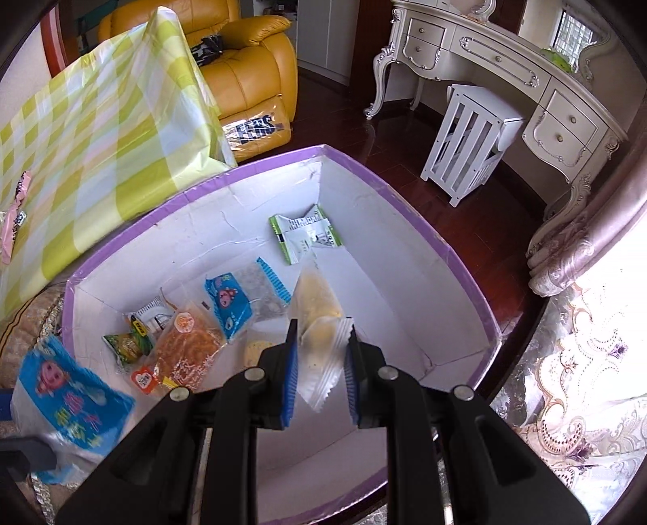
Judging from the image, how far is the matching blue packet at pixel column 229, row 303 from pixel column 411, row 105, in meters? They're about 1.794 m apart.
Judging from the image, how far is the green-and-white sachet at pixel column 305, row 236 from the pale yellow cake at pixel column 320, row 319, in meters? They're about 0.182 m apart.
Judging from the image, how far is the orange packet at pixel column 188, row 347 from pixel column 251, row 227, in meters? They're about 0.147 m apart.
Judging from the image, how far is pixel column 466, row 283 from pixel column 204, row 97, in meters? They're about 0.315 m apart.
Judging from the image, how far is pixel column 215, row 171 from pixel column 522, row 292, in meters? They're about 1.148 m apart.
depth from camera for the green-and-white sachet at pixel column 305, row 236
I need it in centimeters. 27.5 cm from the camera.
